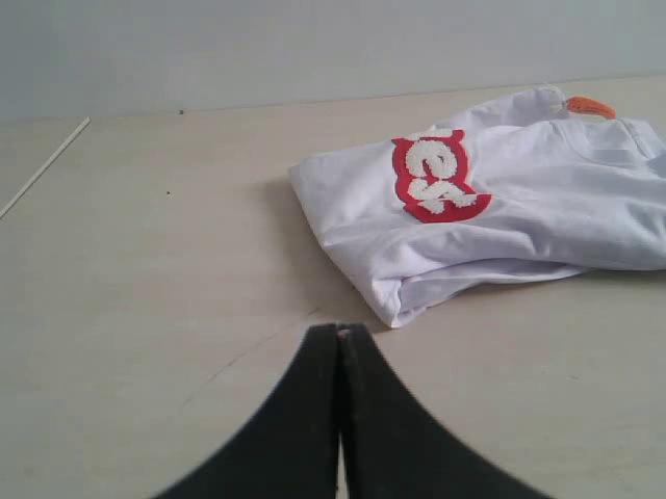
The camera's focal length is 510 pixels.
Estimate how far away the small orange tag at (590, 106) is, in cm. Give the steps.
Physical size ≈ 4.9 cm
Endpoints: (566, 102), (615, 111)
Size in the image = √((615 − 566)² + (111 − 102)²) = 50 px
Depth = focal length × physical size ÷ size in the image = 510 × 4.9 ÷ 50 = 50.0 cm
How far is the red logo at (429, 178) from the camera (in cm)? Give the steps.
Physical size ≈ 6.8 cm
Endpoints: (396, 186), (467, 171)
Size in the image = √((467 − 396)² + (186 − 171)²) = 73 px
Depth = focal length × physical size ÷ size in the image = 510 × 6.8 ÷ 73 = 47.5 cm
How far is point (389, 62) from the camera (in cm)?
65.0
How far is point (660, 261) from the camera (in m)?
0.354
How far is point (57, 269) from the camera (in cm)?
43.0
